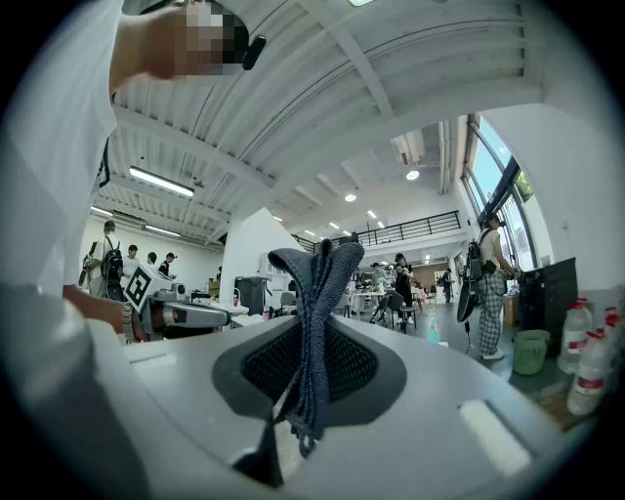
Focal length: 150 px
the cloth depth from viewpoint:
0.10m
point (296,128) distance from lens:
1.47m
